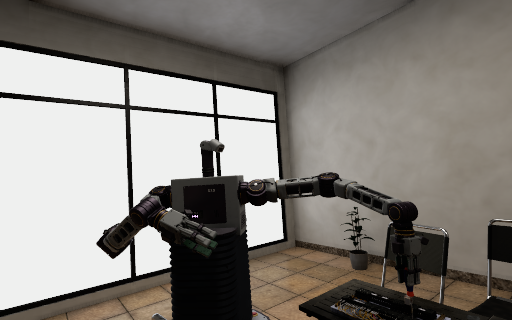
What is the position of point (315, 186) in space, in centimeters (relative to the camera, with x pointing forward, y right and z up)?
(132.7, 28.4, -12.7)

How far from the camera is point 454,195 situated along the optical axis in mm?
2518

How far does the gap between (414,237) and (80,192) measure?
269.1 centimetres

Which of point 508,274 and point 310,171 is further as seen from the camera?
point 310,171

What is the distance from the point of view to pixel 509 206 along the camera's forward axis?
2224 mm

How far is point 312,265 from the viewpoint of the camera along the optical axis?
10.415 feet

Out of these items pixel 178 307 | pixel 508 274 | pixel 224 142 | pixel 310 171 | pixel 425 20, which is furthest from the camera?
pixel 310 171

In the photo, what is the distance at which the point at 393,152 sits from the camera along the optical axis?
9.672ft

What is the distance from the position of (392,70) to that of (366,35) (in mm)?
558

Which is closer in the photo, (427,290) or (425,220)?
(427,290)

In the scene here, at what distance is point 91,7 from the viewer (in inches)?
100.78

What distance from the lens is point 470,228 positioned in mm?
2427

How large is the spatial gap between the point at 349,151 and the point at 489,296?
79.19 inches

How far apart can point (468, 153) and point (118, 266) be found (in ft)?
11.100

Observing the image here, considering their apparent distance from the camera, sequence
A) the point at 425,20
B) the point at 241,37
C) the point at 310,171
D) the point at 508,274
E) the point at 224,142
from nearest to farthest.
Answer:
the point at 508,274, the point at 425,20, the point at 241,37, the point at 224,142, the point at 310,171

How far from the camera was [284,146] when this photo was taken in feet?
13.563

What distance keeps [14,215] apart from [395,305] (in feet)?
9.129

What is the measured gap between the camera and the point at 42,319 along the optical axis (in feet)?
7.440

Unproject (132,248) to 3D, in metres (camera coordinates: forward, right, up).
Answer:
(2.755, -1.224, -0.877)

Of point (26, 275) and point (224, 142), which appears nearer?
point (26, 275)

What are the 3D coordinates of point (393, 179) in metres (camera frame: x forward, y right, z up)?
(2.951, 1.460, -0.207)

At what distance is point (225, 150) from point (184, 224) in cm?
276.8

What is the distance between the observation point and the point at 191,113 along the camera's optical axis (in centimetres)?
328.2
